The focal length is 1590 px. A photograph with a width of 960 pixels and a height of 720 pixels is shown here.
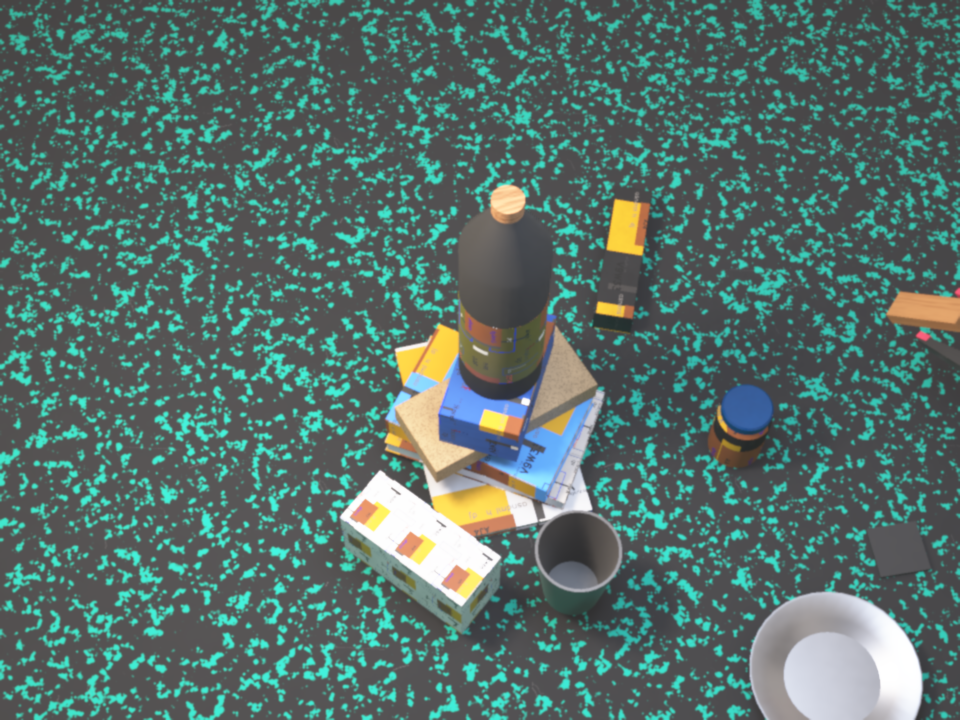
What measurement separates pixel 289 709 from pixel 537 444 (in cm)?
38.6

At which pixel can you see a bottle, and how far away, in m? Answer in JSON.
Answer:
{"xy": [503, 297], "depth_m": 1.459}

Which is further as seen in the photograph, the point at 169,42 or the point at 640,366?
the point at 169,42

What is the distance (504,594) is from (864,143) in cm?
75.4

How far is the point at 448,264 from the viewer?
191.7 cm

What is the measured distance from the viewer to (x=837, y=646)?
5.567ft

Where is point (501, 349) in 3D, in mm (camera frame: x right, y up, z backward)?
(21, 10, -1549)

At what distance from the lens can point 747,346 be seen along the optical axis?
6.132 ft

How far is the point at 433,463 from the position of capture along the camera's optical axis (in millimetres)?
1690

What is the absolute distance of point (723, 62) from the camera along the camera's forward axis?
2063 millimetres

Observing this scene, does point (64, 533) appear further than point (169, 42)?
No

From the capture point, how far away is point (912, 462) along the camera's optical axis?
1802 millimetres

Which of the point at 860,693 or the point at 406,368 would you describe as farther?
the point at 406,368

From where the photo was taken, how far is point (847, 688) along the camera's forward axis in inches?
65.97

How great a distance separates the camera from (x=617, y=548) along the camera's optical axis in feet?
5.369

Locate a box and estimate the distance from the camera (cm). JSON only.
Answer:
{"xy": [421, 551], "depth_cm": 164.7}

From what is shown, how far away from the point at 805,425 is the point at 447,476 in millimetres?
426

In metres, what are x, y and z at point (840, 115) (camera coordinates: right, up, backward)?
(0.460, 0.312, -2.026)

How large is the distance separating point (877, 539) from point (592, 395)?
0.352 metres
